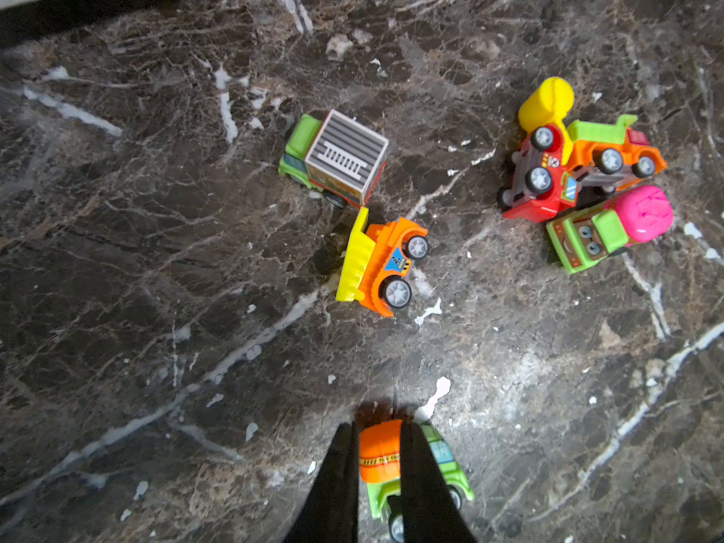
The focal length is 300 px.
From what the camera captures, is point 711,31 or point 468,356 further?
point 711,31

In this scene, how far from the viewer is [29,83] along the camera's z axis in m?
0.16

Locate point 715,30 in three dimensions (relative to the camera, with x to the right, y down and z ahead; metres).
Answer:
(0.243, -0.154, 0.190)

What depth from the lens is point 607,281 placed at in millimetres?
175

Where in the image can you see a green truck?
(451, 471)

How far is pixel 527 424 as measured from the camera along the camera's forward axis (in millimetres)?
167

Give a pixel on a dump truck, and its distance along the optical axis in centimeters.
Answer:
(381,263), 14.1 centimeters

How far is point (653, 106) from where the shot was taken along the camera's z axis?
184 millimetres

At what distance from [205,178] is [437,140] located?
0.422 feet

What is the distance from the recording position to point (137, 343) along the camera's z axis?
0.519 ft

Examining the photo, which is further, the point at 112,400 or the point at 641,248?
the point at 641,248

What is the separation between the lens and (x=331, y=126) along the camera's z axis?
5.20 inches

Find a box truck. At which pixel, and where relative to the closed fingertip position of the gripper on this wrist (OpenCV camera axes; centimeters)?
[334,157], offset (-1.8, -9.4, 3.5)

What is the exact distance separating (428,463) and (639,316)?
0.599 ft

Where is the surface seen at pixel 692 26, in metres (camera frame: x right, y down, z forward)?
(0.225, -0.156, 0.189)

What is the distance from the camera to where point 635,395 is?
0.17m

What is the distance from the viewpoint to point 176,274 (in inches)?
6.34

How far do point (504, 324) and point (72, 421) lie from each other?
0.22 meters

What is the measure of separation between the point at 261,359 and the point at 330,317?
0.04 m
